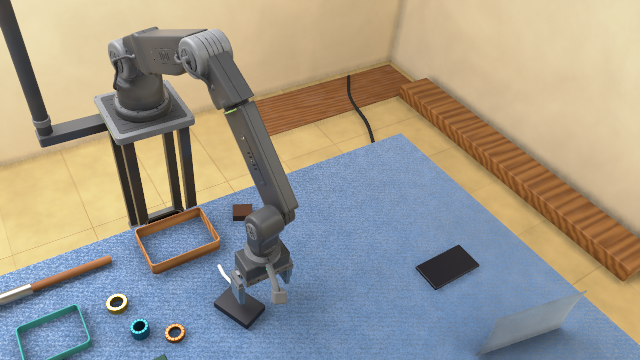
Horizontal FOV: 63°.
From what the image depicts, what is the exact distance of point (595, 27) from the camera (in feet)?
7.083

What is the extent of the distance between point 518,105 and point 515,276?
5.258ft

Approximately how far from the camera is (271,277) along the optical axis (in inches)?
38.09

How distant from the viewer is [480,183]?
2.557 m

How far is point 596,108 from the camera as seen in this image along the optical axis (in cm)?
226.8

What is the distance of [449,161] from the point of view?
8.724ft

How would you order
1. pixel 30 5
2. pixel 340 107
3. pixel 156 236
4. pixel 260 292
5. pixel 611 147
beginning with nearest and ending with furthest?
pixel 260 292, pixel 156 236, pixel 30 5, pixel 611 147, pixel 340 107

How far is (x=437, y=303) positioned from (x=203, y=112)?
6.394 feet

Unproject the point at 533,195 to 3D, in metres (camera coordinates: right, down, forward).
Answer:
(0.992, 0.072, 2.432)

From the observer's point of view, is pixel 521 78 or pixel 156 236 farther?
pixel 521 78

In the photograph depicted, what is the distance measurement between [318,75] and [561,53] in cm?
132.6

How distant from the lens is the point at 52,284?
1.088 metres

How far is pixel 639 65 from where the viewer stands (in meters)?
2.059

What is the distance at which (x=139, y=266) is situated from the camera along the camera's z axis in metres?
1.152

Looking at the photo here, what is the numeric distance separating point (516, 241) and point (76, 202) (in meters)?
1.790

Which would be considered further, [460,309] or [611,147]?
[611,147]

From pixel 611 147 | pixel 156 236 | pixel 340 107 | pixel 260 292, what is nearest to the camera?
pixel 260 292

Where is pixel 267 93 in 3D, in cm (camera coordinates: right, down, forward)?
(-29.7, -48.9, 295.6)

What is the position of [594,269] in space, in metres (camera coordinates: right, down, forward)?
(1.164, 0.380, 2.219)

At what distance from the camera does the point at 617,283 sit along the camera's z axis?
217.5 cm

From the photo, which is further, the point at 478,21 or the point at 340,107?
the point at 340,107

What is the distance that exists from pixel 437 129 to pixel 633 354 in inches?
73.34

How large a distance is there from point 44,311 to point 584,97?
221.2 cm
